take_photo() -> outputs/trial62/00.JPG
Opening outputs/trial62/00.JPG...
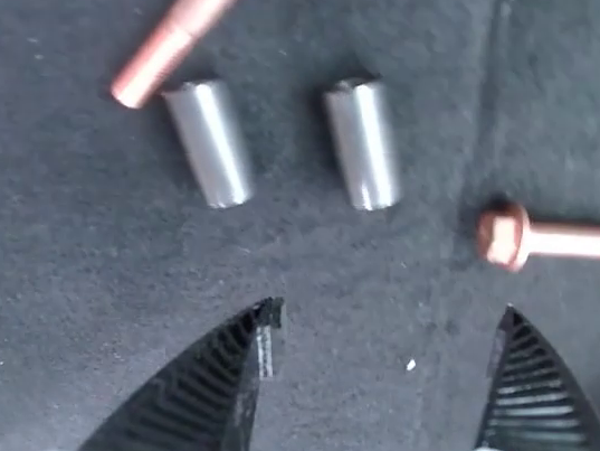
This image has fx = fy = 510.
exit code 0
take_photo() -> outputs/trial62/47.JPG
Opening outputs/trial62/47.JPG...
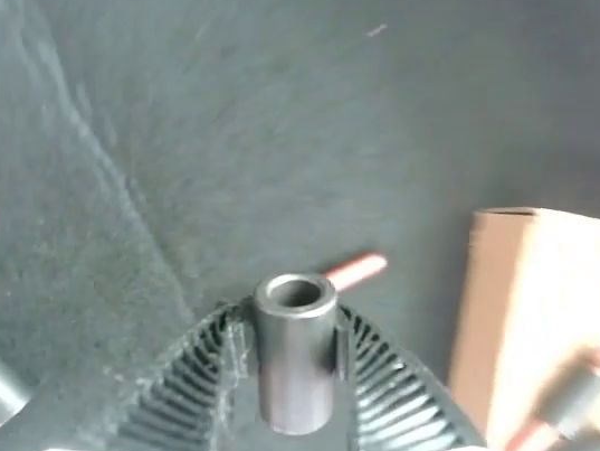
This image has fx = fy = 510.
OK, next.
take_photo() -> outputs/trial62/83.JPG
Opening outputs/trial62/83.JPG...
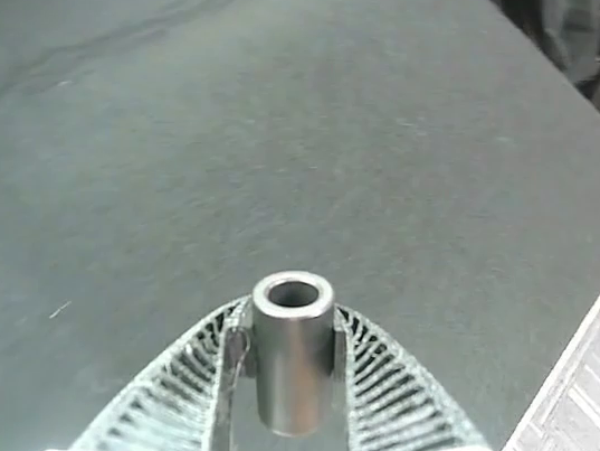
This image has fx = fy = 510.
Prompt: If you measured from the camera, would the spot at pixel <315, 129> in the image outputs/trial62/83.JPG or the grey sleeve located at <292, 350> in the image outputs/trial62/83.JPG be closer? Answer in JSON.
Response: {"result": "grey sleeve located at <292, 350> in the image outputs/trial62/83.JPG"}

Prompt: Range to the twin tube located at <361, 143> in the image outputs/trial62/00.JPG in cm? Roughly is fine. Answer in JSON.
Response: {"result_cm": 16}

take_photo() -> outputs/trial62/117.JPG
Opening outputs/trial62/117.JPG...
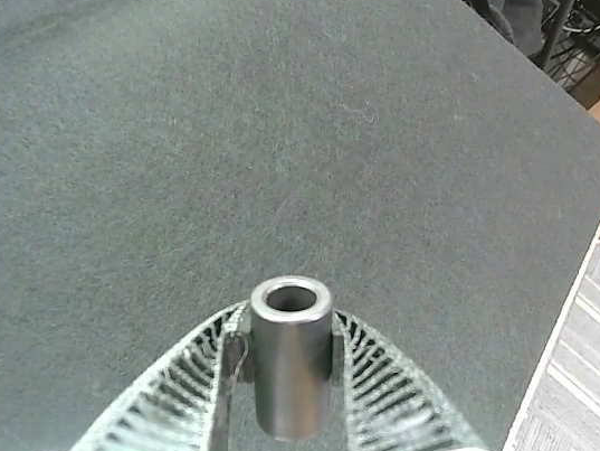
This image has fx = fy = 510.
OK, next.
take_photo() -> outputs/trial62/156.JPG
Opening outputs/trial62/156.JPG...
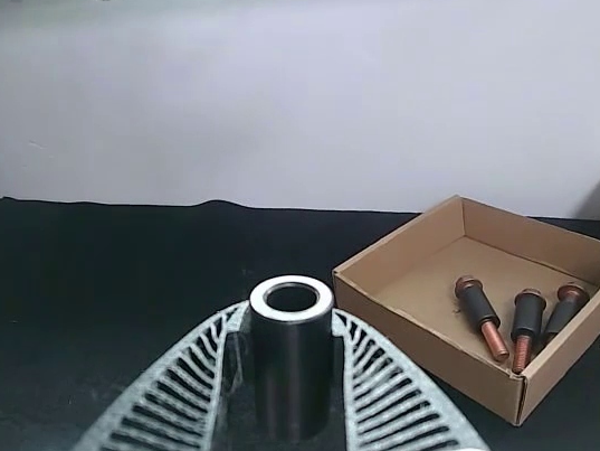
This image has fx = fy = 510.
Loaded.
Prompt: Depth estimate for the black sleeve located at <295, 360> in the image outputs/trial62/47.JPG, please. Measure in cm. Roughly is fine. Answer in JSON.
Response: {"result_cm": 12}

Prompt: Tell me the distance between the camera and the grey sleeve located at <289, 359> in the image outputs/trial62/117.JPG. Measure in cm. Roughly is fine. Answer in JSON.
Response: {"result_cm": 12}

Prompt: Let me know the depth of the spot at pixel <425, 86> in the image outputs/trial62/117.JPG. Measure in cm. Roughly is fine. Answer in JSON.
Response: {"result_cm": 33}

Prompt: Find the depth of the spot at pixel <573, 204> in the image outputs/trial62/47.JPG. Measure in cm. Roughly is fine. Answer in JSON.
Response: {"result_cm": 28}

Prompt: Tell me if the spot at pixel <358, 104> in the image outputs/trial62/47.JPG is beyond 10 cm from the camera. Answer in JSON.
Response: {"result": true}

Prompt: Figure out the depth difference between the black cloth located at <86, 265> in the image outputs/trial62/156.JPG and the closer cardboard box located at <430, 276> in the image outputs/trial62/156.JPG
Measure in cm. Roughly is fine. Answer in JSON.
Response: {"result_cm": 11}

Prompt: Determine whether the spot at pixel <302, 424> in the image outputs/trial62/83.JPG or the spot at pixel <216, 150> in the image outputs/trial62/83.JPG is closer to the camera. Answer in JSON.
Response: {"result": "spot at pixel <302, 424> in the image outputs/trial62/83.JPG"}

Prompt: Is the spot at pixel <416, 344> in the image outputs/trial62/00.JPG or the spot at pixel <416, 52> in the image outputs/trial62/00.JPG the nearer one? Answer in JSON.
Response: {"result": "spot at pixel <416, 52> in the image outputs/trial62/00.JPG"}

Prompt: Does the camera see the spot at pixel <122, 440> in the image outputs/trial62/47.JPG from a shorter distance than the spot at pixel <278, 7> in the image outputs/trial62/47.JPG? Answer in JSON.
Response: {"result": true}

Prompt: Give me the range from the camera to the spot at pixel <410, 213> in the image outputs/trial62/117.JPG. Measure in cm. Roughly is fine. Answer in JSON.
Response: {"result_cm": 28}

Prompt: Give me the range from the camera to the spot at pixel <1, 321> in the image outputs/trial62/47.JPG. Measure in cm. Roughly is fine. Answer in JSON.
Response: {"result_cm": 20}

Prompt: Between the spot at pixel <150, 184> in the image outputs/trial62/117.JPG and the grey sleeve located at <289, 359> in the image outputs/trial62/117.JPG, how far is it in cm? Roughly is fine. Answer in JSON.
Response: {"result_cm": 15}

